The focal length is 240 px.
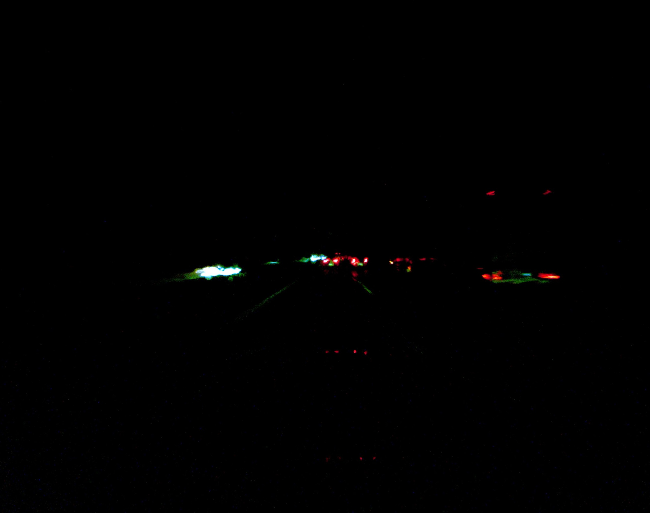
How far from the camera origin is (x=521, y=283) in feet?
28.4

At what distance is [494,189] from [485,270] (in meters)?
3.09

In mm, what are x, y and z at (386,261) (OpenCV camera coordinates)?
(12767, 1334, 54450)

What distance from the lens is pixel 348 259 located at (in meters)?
54.3

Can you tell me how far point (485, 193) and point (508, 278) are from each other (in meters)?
3.43

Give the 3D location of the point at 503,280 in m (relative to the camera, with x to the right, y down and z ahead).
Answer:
(6.27, 0.90, 8.74)

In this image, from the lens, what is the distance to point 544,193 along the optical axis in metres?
8.76

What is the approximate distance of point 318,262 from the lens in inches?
1175

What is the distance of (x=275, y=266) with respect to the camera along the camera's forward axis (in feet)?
59.1

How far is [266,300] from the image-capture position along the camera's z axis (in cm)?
869

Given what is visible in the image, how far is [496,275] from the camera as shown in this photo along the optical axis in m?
9.71

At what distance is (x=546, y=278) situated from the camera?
28.7ft

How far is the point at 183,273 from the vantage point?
875 centimetres

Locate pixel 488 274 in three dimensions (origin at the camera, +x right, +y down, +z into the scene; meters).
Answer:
(6.21, 0.77, 9.49)
